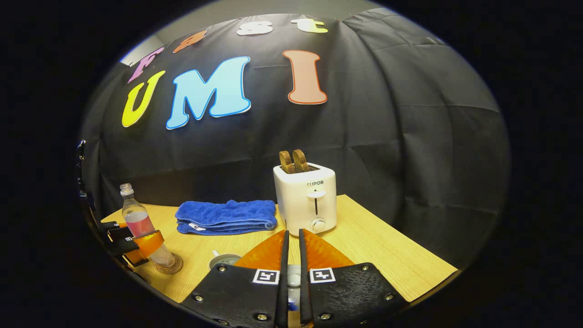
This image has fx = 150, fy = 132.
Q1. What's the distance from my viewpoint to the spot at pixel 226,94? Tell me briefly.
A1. The spot at pixel 226,94 sits 413mm from the camera.

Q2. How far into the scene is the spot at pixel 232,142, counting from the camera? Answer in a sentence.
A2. Measured from the camera, the spot at pixel 232,142 is 453mm away.

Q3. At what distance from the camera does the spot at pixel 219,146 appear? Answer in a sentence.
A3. The photo places the spot at pixel 219,146 at a depth of 444mm.

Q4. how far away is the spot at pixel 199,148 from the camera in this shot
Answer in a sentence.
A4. The spot at pixel 199,148 has a depth from the camera of 429mm.

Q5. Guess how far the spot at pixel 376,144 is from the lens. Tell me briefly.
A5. The spot at pixel 376,144 sits 474mm from the camera.

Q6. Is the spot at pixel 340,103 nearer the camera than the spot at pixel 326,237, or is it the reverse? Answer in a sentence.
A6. Of the spot at pixel 340,103 and the spot at pixel 326,237, the lower depth value goes to the spot at pixel 326,237.

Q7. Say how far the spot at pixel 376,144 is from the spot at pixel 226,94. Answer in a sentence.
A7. The distance from the spot at pixel 376,144 to the spot at pixel 226,94 is 582mm.

